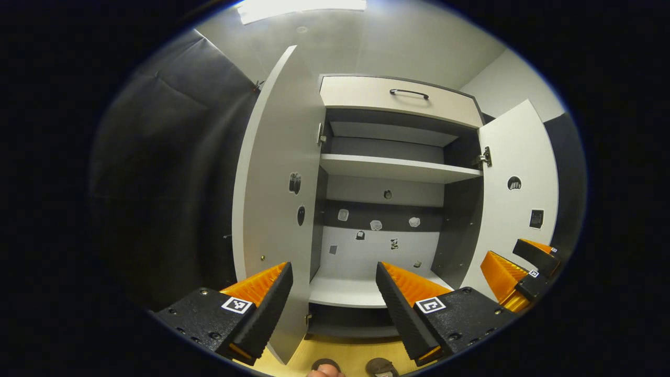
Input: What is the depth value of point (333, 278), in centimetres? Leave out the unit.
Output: 59.1
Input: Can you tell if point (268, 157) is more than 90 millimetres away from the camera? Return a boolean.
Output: true
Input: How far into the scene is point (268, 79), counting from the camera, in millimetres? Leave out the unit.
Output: 155
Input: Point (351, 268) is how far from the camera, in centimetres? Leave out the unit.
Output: 62.9
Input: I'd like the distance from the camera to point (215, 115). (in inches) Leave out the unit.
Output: 19.3
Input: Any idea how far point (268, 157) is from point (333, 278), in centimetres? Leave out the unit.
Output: 60.8
